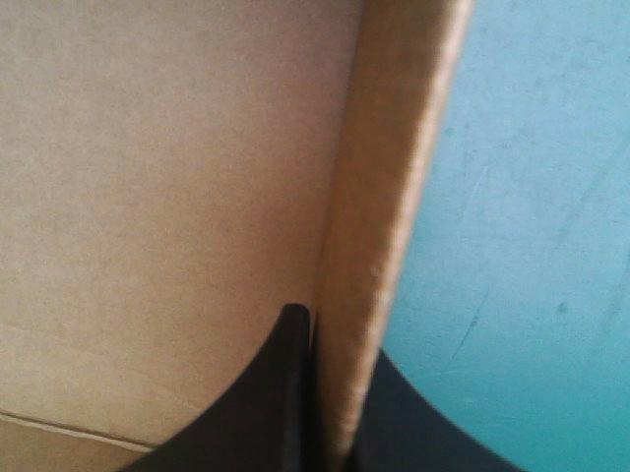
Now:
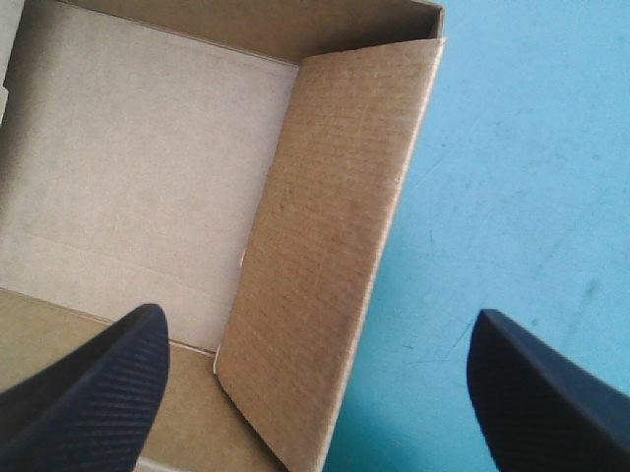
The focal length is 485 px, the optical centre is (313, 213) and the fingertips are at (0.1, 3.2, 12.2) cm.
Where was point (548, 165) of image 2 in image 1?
[564, 83]
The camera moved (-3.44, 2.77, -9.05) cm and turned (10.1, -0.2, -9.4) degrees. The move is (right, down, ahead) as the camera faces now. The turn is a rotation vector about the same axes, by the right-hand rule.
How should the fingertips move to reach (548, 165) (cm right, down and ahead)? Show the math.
In image 1: (564, 83)
Lens distortion: small
Corrected for the turn = (564, 83) rotated by (-10.1, 0.2, 9.4) degrees = (571, 212)
Shift in y = 212 - 165 = 47 px
Pixels from centre = 212 - 213 = -1 px
Depth = (focal length * move down - pixels from centre * move ahead) / shift = (485 * 2.77 - (-1) * (-9.05)) / 47 = (1343.45 - 9.05) / 47 = 1334.4 / 47 = 28.4 cm
Right of the camera ≈ 13.6 cm
Down from the camera ≈ -2.7 cm
From the fingertips = (right, down, depth) - fingertips = (13.6, -2.7, 28.4) - (0.1, 3.2, 12.2) = (13.5, -5.9, 16.2) cm
Is that point where the fingertips would close? no
